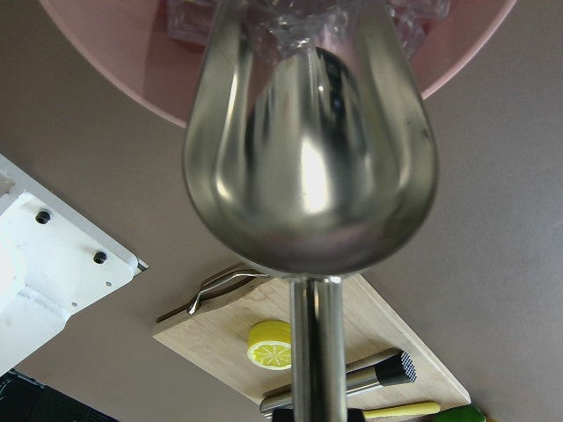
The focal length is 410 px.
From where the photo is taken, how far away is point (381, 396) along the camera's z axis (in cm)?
51.5

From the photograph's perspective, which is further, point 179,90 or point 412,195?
point 179,90

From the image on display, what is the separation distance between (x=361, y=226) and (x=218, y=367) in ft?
1.35

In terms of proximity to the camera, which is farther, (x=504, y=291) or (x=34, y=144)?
(x=504, y=291)

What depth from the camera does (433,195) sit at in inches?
6.03

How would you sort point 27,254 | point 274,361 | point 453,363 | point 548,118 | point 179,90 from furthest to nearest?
point 453,363 → point 274,361 → point 27,254 → point 548,118 → point 179,90

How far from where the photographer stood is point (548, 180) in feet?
1.04

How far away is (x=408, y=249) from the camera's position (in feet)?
1.22

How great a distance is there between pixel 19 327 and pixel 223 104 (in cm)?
38.9

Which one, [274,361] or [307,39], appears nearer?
[307,39]

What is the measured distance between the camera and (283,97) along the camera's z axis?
0.13 m

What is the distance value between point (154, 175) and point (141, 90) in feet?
0.51

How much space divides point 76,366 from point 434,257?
1.562ft

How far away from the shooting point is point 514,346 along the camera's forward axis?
1.507 ft

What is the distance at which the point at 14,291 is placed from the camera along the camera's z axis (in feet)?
1.34

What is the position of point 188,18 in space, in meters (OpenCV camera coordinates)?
(-0.048, -0.098, 0.208)

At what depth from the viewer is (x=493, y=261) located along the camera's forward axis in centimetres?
37.6

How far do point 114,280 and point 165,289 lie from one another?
0.05 m

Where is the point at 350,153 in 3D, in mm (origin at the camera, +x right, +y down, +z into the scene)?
(23, -19, 135)

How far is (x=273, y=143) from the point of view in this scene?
5.24 inches

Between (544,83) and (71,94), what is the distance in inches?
12.88

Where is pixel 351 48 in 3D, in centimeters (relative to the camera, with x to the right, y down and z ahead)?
(2.3, -5.4, 13.7)

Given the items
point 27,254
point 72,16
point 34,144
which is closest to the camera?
point 72,16
